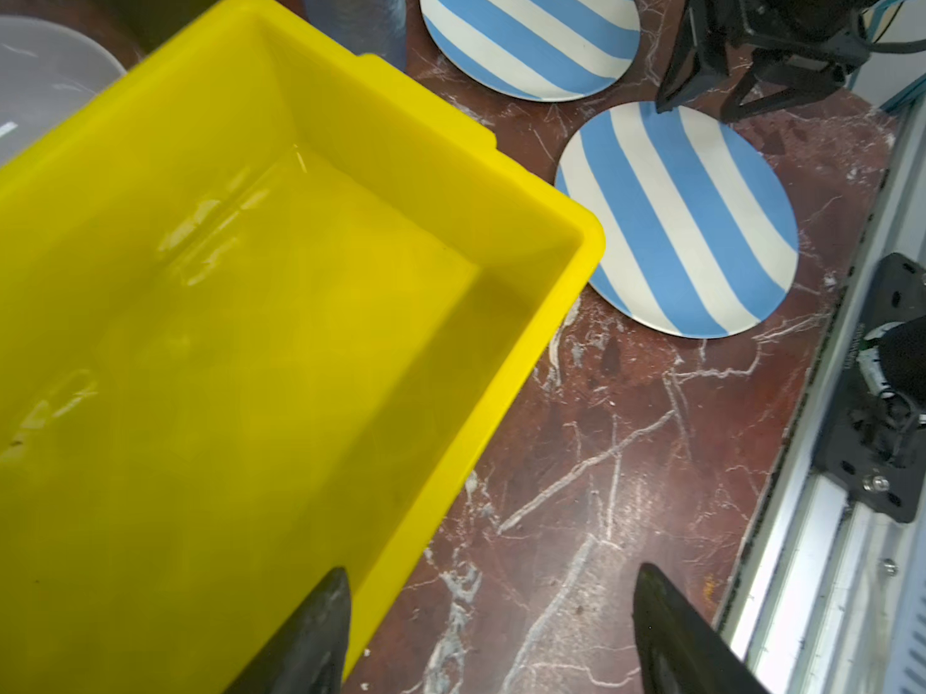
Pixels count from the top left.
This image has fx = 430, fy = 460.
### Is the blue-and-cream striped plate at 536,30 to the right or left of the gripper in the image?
right

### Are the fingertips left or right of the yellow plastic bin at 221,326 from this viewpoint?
right

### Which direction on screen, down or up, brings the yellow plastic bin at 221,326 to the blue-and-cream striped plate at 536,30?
up

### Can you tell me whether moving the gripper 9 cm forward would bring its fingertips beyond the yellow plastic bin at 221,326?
No

